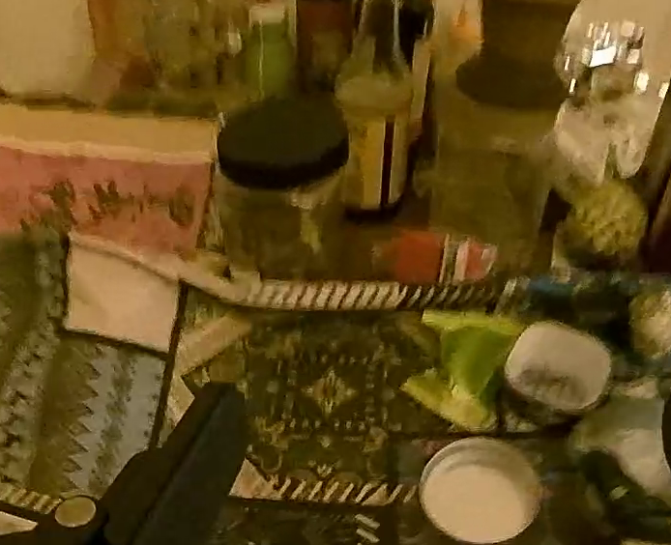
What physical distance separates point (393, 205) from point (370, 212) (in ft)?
0.072

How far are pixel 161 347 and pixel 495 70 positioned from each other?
0.975 feet

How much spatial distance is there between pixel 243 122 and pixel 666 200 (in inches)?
13.67

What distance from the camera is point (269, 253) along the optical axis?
0.407 m

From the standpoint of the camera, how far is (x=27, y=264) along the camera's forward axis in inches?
15.55

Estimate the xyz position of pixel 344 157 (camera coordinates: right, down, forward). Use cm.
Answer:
(0.5, -7.5, 38.4)

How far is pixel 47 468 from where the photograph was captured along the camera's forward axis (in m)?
0.341

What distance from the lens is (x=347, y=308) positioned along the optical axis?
1.344ft

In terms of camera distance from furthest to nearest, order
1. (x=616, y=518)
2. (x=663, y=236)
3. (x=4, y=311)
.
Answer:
(x=663, y=236)
(x=4, y=311)
(x=616, y=518)

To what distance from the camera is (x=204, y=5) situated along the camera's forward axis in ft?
1.718

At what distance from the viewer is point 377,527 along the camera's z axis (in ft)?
1.077

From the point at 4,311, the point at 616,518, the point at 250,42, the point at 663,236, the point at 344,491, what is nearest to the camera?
the point at 616,518

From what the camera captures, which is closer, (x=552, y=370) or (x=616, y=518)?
(x=616, y=518)

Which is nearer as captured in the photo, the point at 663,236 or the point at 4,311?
the point at 4,311

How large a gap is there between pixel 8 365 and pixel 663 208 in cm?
53.2

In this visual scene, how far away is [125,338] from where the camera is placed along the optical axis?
0.396 metres

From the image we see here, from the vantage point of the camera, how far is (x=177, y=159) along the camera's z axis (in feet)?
1.587

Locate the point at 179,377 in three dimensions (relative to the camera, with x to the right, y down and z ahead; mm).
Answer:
(-111, 73, 403)

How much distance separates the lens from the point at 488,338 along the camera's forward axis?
416 mm

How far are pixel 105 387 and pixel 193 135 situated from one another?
0.229 metres

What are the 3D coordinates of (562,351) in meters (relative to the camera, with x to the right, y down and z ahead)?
(0.150, 0.055, 0.376)

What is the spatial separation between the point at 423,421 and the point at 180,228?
0.780ft
